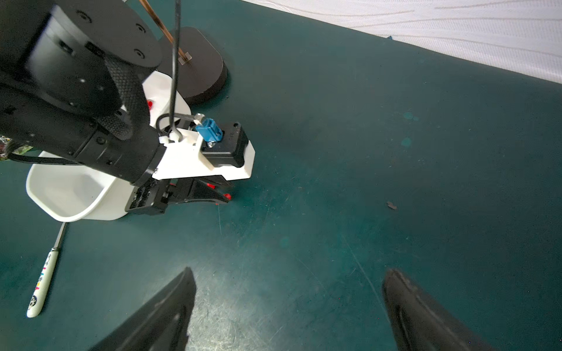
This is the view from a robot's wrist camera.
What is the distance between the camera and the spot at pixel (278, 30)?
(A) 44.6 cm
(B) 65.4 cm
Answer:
A
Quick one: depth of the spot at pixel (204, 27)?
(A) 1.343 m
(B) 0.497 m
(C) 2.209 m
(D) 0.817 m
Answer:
B
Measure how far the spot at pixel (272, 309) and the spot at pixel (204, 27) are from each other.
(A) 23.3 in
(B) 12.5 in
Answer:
A
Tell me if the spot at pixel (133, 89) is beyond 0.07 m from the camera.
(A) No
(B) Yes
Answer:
B
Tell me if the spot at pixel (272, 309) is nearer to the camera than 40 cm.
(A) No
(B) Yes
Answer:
B
